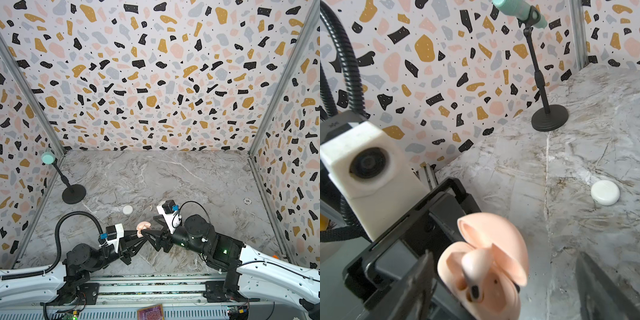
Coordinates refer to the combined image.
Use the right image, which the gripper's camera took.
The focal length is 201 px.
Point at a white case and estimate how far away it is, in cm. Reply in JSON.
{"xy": [605, 192], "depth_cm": 37.9}
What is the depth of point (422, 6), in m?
0.548
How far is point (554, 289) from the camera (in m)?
0.317
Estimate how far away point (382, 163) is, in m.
0.122
